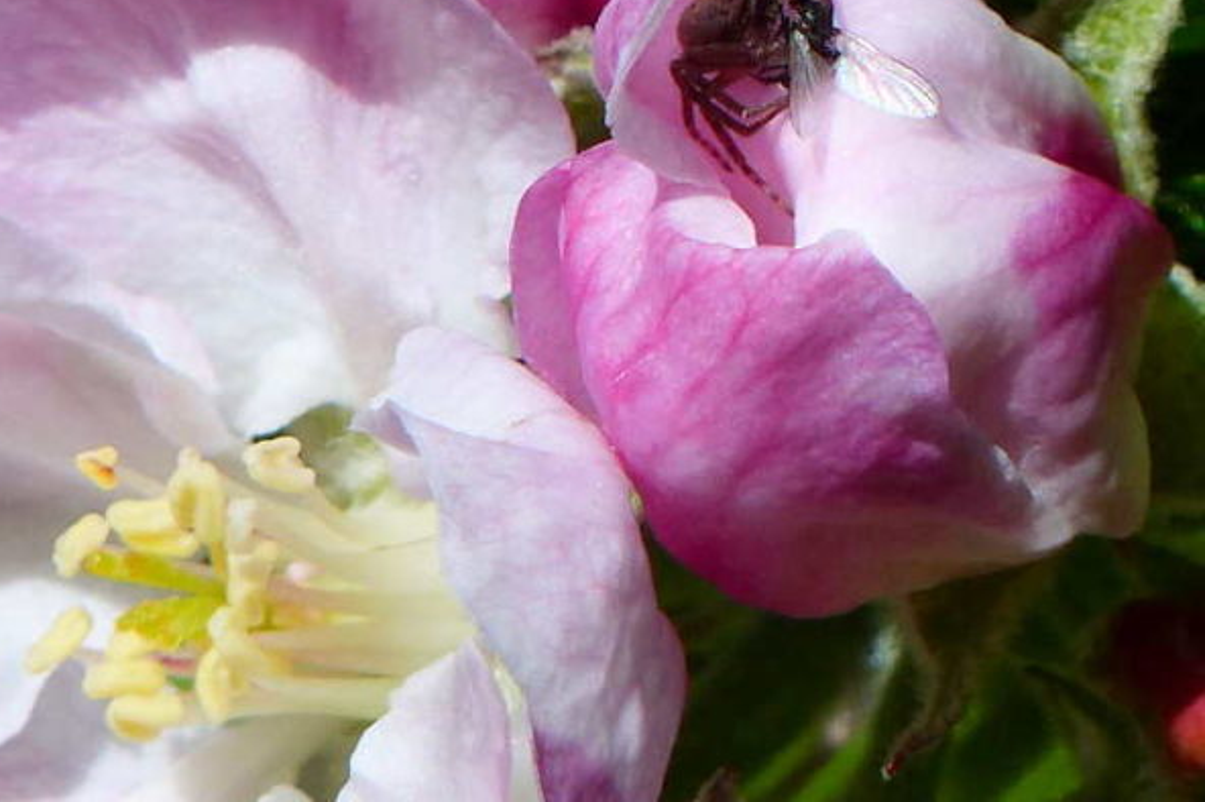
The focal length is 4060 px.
Find the distance between the pink flower petal at pixel (772, 399) and the camera.
A: 5.6 cm
B: 9.7 cm
C: 3.2 cm
D: 1.8 cm
=> B: 9.7 cm
